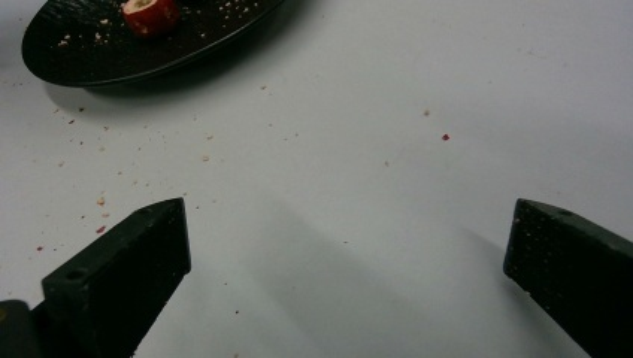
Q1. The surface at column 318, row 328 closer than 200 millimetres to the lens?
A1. Yes.

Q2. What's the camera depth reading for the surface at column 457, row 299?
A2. 99 millimetres.

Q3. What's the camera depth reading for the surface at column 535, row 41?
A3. 151 millimetres.

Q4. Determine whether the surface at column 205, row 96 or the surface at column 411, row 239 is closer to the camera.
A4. The surface at column 411, row 239.

